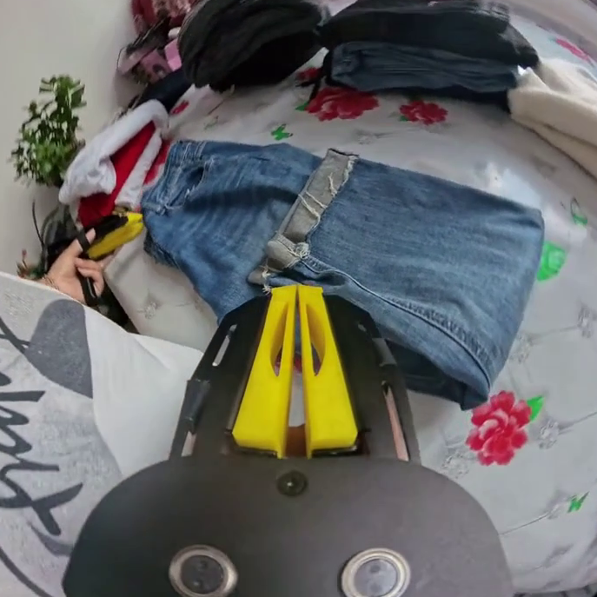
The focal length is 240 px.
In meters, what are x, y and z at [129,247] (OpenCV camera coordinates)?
(-0.331, -0.101, 0.406)

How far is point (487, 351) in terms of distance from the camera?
143mm

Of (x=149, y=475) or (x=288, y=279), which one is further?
(x=288, y=279)

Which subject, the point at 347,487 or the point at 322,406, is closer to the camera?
the point at 347,487

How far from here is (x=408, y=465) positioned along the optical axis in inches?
1.86

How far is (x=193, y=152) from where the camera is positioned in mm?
366

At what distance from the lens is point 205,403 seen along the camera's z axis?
67 millimetres

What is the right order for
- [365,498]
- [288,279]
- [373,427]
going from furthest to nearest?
[288,279]
[373,427]
[365,498]

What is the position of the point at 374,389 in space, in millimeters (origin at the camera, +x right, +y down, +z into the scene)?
(24, 28, 72)

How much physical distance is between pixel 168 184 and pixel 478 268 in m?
0.469

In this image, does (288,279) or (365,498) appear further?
(288,279)

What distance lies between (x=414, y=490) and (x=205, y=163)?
1.447ft

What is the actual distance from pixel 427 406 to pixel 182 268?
33.4 centimetres

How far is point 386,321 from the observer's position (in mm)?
169

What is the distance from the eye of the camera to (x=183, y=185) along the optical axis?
1.179 feet

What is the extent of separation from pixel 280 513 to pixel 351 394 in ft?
0.131

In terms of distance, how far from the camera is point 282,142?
0.376 metres

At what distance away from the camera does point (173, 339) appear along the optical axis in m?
0.315

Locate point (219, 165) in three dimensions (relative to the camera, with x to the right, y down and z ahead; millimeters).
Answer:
(-120, -207, 336)

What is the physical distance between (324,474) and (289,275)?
0.222m

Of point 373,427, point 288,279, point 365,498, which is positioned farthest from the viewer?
point 288,279

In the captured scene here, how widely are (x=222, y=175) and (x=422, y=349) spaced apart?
340 mm

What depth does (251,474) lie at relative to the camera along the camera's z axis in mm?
46
